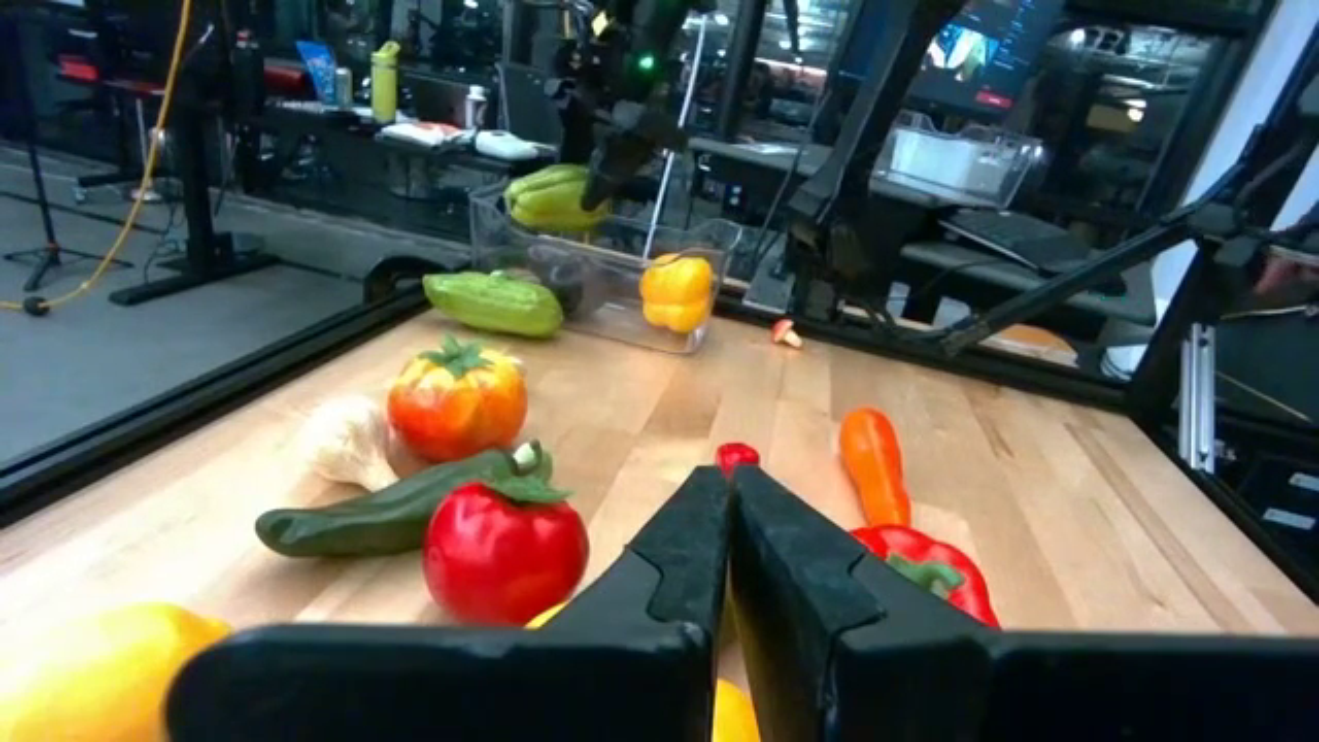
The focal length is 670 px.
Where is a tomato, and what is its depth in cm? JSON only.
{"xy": [505, 551], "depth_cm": 27.9}
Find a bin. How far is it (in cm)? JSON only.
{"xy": [598, 260], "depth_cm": 62.0}
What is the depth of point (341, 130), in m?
2.008
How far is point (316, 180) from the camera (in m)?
3.586
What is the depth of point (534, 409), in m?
0.499
